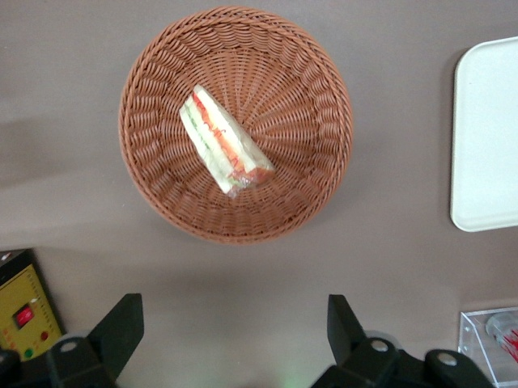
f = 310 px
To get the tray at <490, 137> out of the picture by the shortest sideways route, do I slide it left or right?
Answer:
Right.
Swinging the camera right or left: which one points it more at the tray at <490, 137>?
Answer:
Right.
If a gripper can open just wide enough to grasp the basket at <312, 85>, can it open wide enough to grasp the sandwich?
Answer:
Yes.
